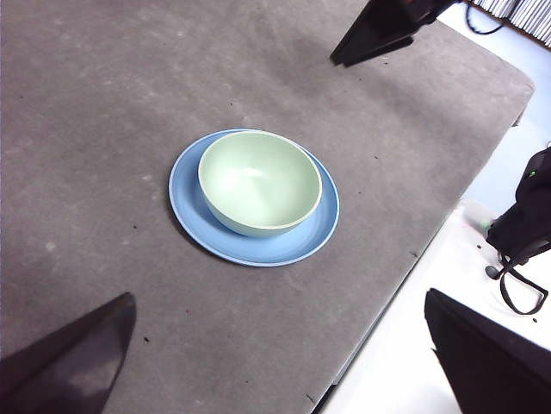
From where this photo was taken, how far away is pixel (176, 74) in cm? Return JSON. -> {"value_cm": 58.0}
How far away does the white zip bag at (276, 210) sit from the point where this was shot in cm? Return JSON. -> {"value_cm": null}
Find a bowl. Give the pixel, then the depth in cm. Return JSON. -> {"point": [260, 180], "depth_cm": 49.2}
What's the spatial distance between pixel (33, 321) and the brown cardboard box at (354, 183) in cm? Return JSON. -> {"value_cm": null}
